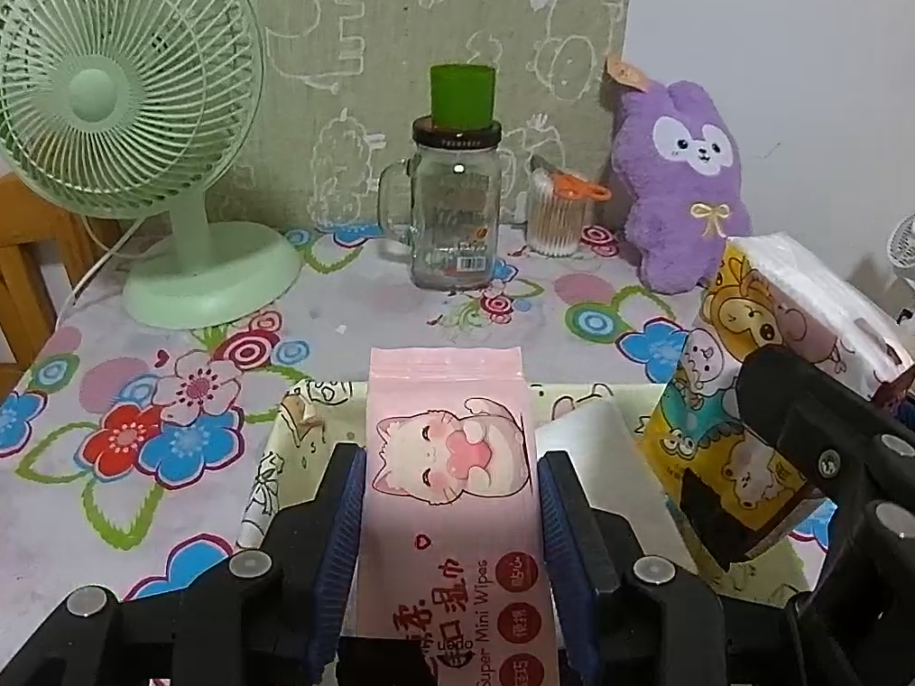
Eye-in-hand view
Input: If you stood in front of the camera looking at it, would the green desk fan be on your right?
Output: yes
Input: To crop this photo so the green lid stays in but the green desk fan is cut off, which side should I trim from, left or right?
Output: left
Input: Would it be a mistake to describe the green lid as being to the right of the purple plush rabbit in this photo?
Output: yes
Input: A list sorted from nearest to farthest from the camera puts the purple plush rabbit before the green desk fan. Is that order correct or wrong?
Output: wrong
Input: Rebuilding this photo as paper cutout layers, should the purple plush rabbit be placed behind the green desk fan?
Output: yes
